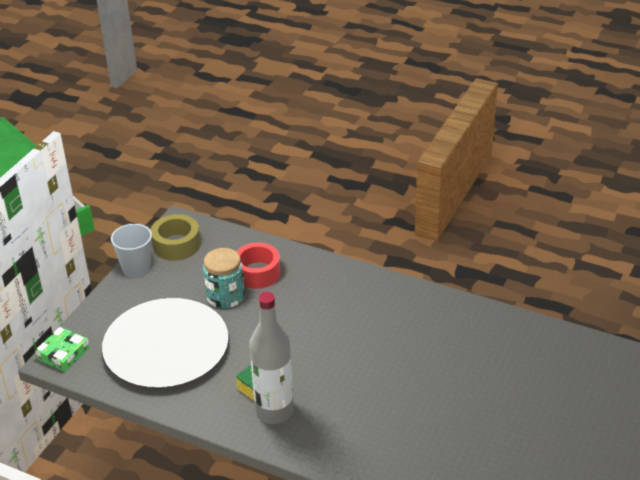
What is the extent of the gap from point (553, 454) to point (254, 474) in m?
1.12

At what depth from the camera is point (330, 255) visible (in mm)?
2658

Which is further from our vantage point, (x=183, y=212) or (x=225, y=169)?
(x=225, y=169)

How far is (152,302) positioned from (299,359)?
1.172 ft

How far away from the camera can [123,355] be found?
241.4 centimetres

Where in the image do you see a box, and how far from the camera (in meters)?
(62,349), 2.404 meters

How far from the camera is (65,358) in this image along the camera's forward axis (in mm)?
2384

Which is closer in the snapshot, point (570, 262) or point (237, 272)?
point (237, 272)

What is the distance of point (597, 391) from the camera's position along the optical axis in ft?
7.61

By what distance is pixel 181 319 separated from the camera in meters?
2.50

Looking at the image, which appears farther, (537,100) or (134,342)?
(537,100)

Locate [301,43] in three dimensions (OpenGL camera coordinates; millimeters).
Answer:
(-77, 815, -4831)

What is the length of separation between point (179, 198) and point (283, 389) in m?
1.92

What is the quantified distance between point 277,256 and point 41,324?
2.549 ft

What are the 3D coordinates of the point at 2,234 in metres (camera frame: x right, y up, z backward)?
(-0.751, 0.013, -2.753)

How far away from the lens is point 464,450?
2.21 metres

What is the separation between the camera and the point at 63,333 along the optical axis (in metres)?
2.44

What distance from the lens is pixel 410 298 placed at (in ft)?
8.34
